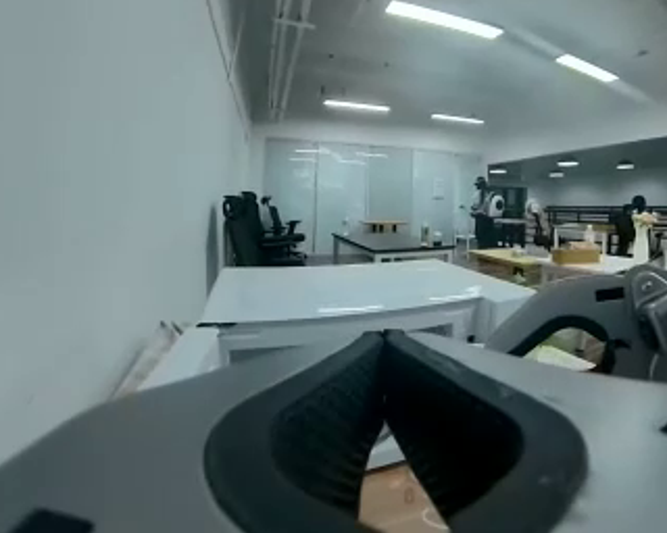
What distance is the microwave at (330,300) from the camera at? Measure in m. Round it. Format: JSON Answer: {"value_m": 0.4}
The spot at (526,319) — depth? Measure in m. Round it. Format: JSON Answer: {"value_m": 0.2}
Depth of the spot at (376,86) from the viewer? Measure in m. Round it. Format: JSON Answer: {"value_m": 4.8}
